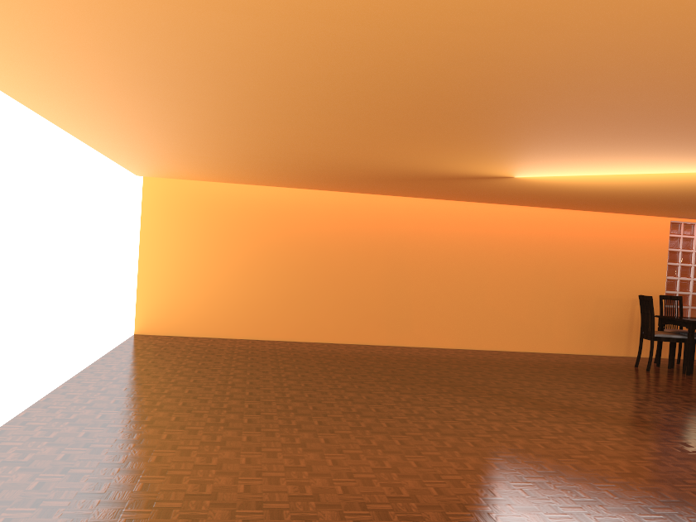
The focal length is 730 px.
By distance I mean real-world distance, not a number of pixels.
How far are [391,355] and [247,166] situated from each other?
269cm

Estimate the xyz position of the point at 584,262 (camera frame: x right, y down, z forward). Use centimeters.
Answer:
(288, 2, 885)

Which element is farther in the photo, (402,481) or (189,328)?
(189,328)

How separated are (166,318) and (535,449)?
5.20 metres

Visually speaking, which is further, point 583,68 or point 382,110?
point 382,110

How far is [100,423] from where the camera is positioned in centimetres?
412

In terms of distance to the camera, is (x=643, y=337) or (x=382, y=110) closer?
(x=382, y=110)

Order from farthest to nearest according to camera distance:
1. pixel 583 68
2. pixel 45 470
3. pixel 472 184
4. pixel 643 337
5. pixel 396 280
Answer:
pixel 396 280 > pixel 643 337 > pixel 472 184 > pixel 45 470 > pixel 583 68

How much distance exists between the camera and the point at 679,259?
355 inches

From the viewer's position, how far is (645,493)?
3368mm

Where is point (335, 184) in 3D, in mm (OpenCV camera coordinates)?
(-121, -753, 7288)

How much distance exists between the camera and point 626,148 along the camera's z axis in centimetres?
404

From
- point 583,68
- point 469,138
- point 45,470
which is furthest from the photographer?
point 469,138

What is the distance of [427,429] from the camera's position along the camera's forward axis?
4.41 metres

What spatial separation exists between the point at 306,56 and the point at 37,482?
80.5 inches

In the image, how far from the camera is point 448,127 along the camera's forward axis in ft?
12.5

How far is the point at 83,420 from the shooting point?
4.15 metres

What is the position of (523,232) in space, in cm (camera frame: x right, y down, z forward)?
(211, -35, 875)

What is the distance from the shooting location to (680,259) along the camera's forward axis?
902 cm

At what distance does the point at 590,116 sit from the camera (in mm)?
3271

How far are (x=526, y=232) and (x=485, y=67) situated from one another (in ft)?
21.0

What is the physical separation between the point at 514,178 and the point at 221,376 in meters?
2.80

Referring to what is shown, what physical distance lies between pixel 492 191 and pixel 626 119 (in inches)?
142
